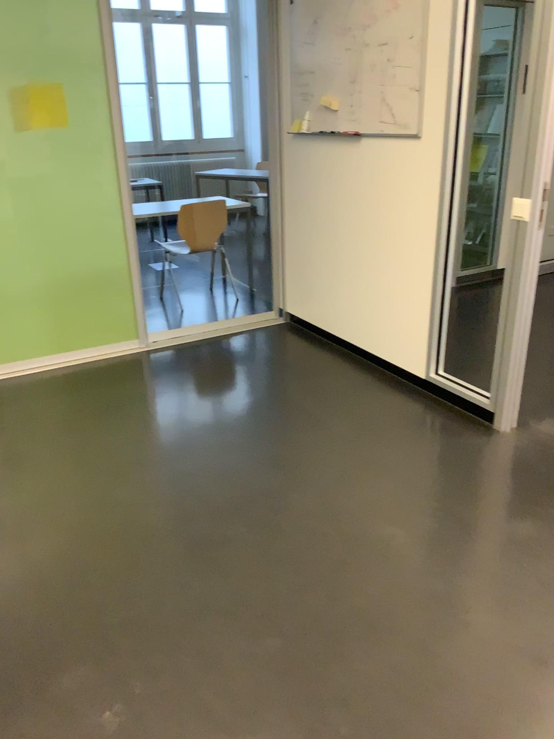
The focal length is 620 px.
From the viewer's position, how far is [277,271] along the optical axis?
4.40 meters

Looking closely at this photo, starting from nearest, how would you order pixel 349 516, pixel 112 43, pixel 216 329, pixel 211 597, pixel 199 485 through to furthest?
pixel 211 597
pixel 349 516
pixel 199 485
pixel 112 43
pixel 216 329

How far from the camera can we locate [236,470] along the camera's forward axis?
2.66 meters

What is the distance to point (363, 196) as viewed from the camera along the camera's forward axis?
3.45 meters

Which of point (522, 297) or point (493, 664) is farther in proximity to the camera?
point (522, 297)

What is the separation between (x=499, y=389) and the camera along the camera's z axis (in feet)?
9.22

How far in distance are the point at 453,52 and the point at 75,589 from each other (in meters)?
2.62

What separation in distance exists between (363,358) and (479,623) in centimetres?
212

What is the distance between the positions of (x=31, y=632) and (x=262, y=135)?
343cm

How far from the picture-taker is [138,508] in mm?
2412

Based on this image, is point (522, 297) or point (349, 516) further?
point (522, 297)

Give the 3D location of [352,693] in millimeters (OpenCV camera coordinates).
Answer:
(201, 873, 1621)

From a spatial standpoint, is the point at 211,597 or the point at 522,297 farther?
the point at 522,297

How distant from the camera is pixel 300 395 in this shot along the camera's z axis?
3.34 m

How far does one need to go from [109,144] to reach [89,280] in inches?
32.1

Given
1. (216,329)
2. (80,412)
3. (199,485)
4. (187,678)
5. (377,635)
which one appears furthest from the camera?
(216,329)

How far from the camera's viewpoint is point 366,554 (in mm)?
2129

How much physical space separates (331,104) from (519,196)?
1.44 metres

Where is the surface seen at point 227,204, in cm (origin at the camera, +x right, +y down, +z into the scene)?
(-38, -124, 488)

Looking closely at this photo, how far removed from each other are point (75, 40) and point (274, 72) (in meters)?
1.22

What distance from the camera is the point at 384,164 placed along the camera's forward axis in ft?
10.7

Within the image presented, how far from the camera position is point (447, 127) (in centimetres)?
286

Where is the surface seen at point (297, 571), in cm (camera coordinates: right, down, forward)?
(7, 70, 206)
